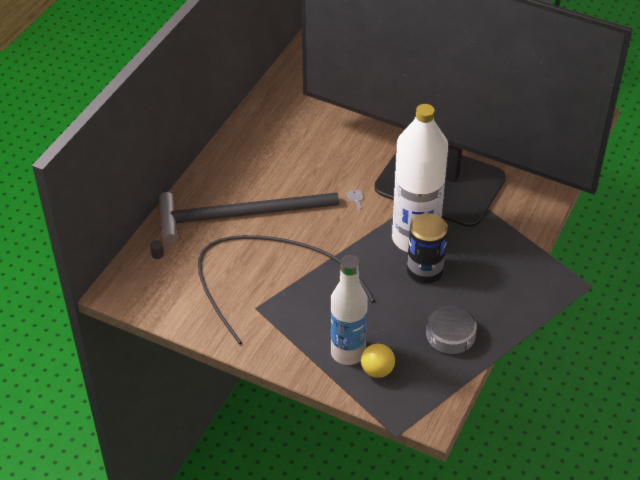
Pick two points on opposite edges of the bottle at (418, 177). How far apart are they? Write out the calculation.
Physical size ~ 8.5 cm
Endpoints: (395, 176), (444, 179)
Size in pixels = sqrt((444 - 395)**2 + (179 - 176)**2) = 49 px
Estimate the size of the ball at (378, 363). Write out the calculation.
Physical size ~ 5.5 cm
Endpoints: (378, 344), (378, 377)
Size in pixels = 377 - 344 = 33 px
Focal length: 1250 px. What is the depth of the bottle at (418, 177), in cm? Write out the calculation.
Distance = focal length * physical size / size in pixels = 1250 * 8.5 / 49 = 216.8 cm
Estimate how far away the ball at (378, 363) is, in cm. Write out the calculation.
Distance = focal length * physical size / size in pixels = 1250 * 5.5 / 33 = 208.3 cm
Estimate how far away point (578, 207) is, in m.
3.551
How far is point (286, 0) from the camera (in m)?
2.625
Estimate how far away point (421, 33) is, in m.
2.183
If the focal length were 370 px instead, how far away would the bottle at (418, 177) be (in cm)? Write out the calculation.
Distance = focal length * physical size / size in pixels = 370 * 8.5 / 49 = 64.2 cm
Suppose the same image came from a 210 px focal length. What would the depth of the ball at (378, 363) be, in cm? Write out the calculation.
Distance = focal length * physical size / size in pixels = 210 * 5.5 / 33 = 35.0 cm
